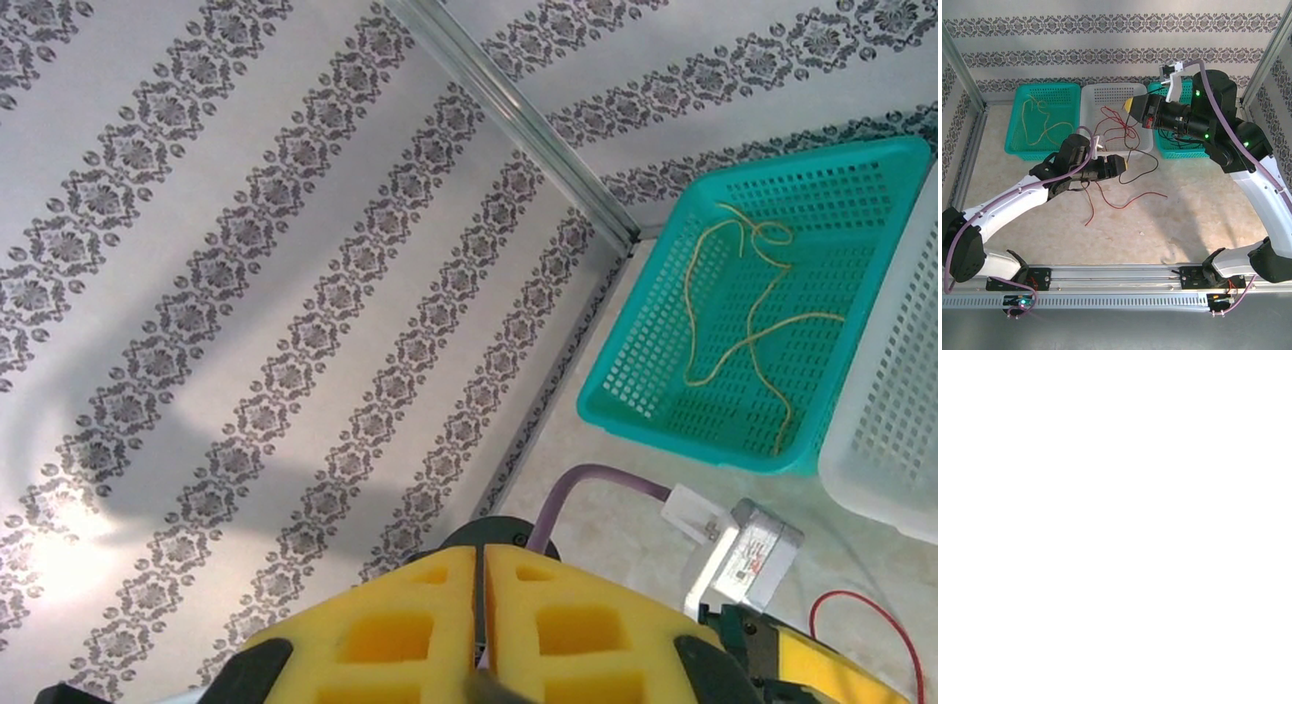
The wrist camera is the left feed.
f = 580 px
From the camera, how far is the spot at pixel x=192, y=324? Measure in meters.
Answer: 0.655 m.
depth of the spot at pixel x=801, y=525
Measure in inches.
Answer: 20.5 in.
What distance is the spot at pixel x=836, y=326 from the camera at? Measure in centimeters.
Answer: 58.8 cm.
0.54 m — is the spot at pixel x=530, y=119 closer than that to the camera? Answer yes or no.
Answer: No.
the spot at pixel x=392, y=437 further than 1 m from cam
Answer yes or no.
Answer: No.
